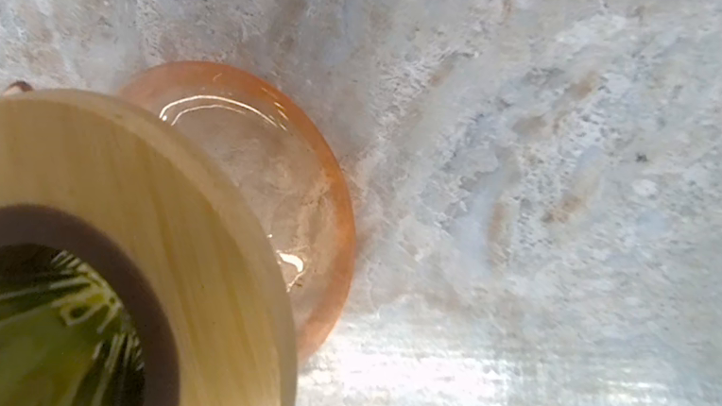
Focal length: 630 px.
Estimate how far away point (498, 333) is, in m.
0.20
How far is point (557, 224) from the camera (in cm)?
19.0
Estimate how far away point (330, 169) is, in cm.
20.9
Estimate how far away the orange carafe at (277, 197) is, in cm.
20.3
